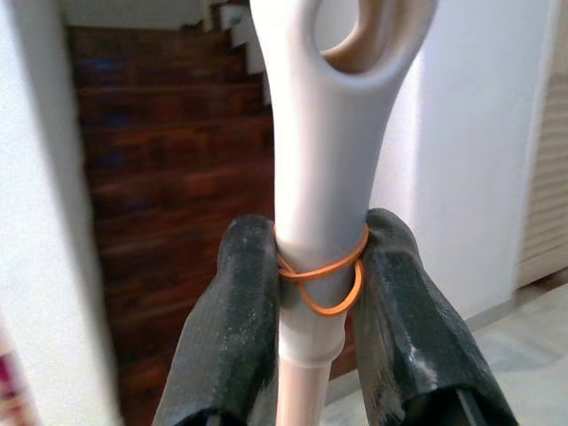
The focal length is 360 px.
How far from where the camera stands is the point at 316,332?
9.5cm

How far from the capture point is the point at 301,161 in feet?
0.23

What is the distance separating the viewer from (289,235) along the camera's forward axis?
79 mm

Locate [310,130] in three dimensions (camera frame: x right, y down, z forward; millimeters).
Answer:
(4, -15, 66)

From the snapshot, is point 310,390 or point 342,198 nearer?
point 342,198

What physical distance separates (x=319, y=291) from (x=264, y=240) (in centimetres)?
1.7

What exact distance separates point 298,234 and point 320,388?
6.8 centimetres

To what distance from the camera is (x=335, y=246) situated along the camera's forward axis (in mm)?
78

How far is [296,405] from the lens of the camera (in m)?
0.12

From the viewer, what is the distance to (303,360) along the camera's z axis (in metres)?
0.10

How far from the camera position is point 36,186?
0.64 m

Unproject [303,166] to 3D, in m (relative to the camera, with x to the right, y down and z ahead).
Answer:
(0.003, -0.009, 0.071)

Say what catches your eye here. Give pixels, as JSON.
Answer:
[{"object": "orange rubber band", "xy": [324, 280]}]

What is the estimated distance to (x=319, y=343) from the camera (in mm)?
100
